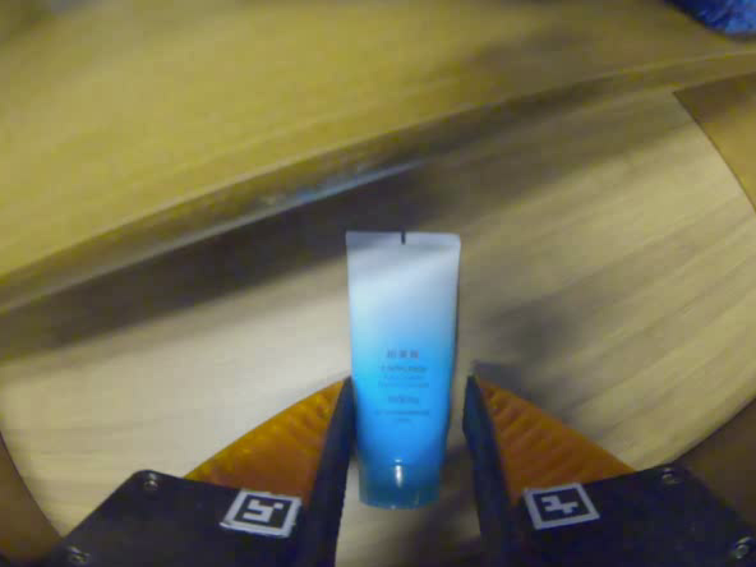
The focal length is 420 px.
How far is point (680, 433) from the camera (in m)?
0.146
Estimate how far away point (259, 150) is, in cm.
6.4
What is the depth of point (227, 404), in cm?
15.2
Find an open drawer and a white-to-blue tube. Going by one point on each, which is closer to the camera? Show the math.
Open drawer: at (603, 266), depth ~ 17.9 cm
White-to-blue tube: at (402, 365), depth ~ 14.1 cm
Comparison: 14.1 < 17.9
Answer: white-to-blue tube
